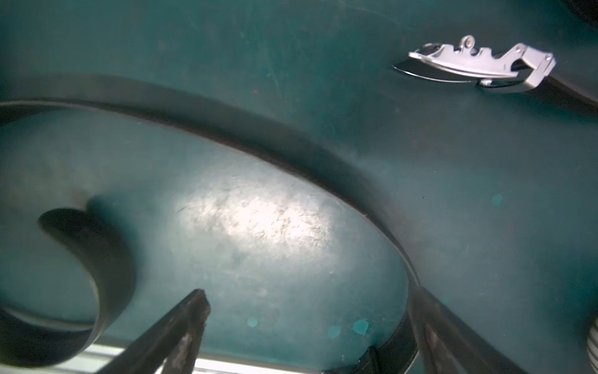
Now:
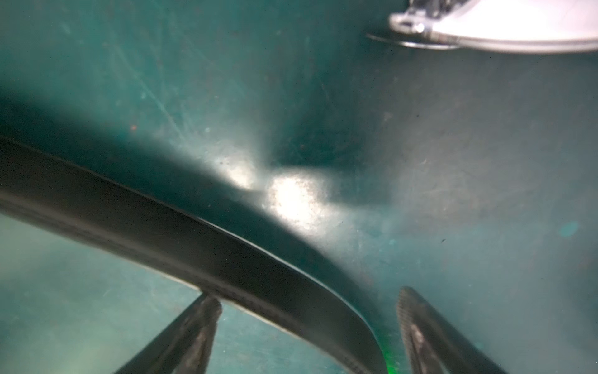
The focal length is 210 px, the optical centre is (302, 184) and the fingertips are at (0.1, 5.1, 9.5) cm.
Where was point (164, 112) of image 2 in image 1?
[276, 86]
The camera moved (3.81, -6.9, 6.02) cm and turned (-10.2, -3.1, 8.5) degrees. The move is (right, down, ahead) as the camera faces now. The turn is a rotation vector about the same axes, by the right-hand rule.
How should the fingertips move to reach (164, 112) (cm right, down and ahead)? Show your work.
Same point in image 1: (276, 86)
Lens distortion: small
Without the rotation = (276, 86) rotated by (10.2, 3.1, -8.5) degrees = (267, 42)
Shift in x = 267 - 164 = 103 px
Pixels from centre = 267 - 302 = -35 px
Depth = (focal length * move right - pixels from centre * move ahead) / shift = (210 * 3.81 - (-35) * 6.02) / 103 = (800.1 - (-210.7)) / 103 = 1010.8 / 103 = 9.8 cm
Right of the camera ~ -6.5 cm
Down from the camera ~ -3.1 cm
Offset = (right, down, depth) - fingertips = (-6.5, -3.1, 9.8) - (0.1, 5.1, 9.5) = (-6.6, -8.2, 0.3) cm
Between the fingers? no
